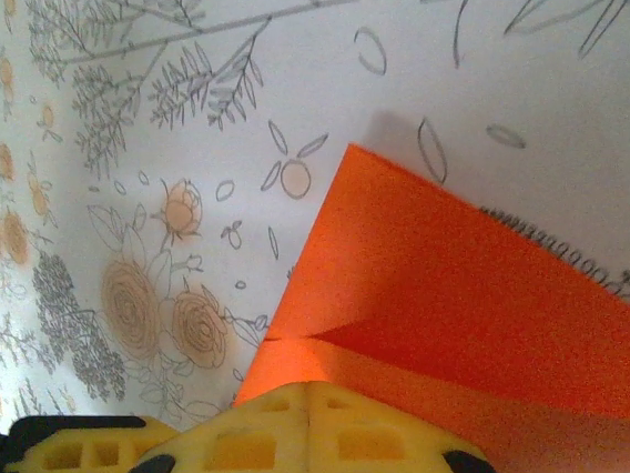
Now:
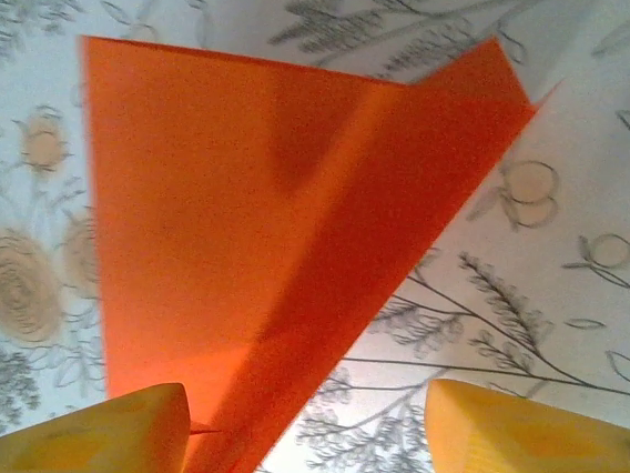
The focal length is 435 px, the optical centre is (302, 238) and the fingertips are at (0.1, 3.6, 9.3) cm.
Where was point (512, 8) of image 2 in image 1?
out of view
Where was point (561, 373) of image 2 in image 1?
out of view
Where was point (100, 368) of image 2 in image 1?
[177, 407]
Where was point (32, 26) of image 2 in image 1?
[198, 109]
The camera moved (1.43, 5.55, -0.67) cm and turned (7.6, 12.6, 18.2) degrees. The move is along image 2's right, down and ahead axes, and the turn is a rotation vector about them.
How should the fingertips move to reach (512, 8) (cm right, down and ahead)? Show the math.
In image 1: out of view, so can't triangulate
Estimated depth ≈ 8.2 cm
Right of the camera = (x - centre x) * depth / focal length = (512 - 302) * 8.2 / 435 = 4.0 cm
Down from the camera = (y - centre y) * depth / focal length = (8 - 238) * 8.2 / 435 = -4.3 cm
Offset = (right, down, depth) - fingertips = (4.0, -4.3, 8.2) - (0.1, 3.6, 9.3) = (3.9, -7.9, -1.1) cm
Between the fingers? no
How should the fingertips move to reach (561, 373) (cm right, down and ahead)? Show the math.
In image 1: out of view, so can't triangulate
Estimated depth ≈ 9.3 cm
Right of the camera = (x - centre x) * depth / focal length = (561 - 302) * 9.3 / 435 = 5.5 cm
Down from the camera = (y - centre y) * depth / focal length = (373 - 238) * 9.3 / 435 = 2.9 cm
Offset = (right, down, depth) - fingertips = (5.5, 2.9, 9.3) - (0.1, 3.6, 9.3) = (5.4, -0.7, 0.0) cm
Between the fingers? no
